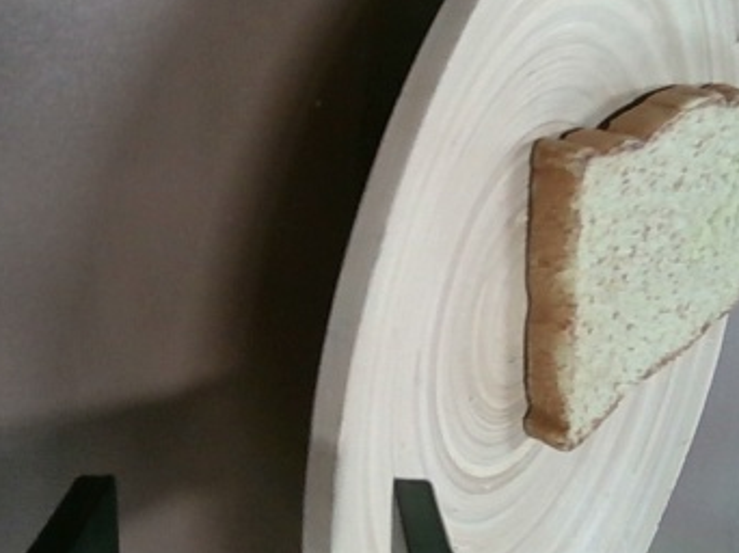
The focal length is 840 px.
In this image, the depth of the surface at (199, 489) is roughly 20.7 centimeters.
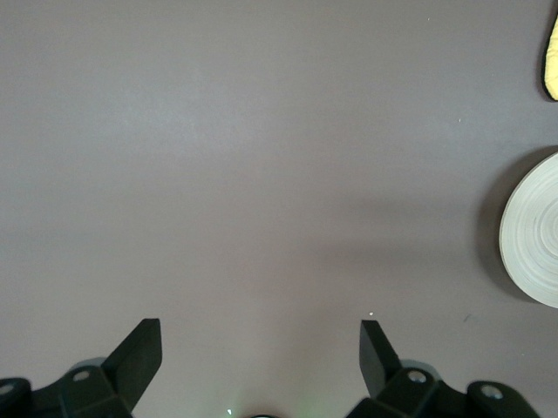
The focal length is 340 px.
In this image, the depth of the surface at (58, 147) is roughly 62.3 centimeters.
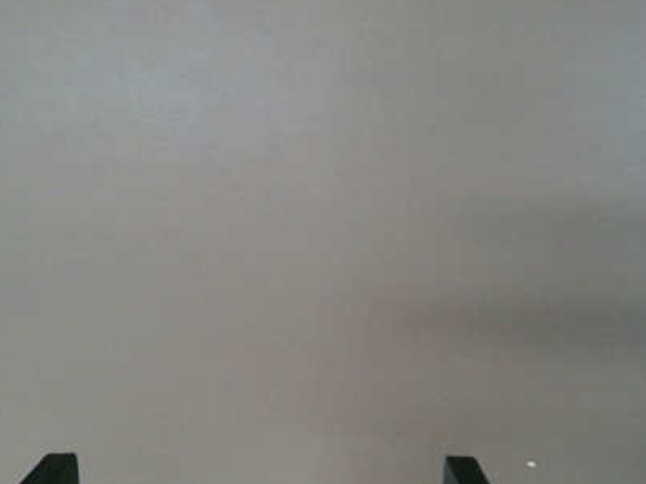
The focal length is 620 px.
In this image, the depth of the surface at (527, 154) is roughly 58.2 centimeters.
